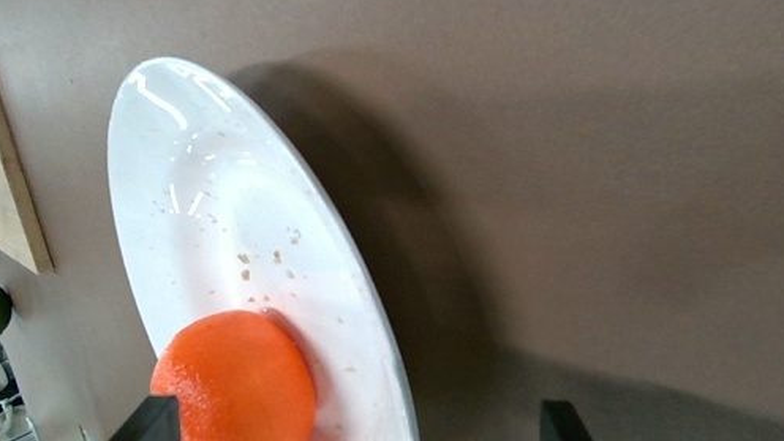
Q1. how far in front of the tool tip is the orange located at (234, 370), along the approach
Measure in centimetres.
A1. 8.2 centimetres or so.

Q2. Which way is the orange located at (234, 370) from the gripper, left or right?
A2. I'm going with left.

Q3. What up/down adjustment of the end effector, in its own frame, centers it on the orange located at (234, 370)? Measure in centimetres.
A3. Move 2.3 centimetres down.

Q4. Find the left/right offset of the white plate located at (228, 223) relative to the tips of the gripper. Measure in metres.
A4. Approximately 0.072 metres to the left.

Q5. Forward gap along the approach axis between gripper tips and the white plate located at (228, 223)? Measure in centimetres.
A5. Approx. 13.1 centimetres.

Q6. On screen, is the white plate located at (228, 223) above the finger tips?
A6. Yes.

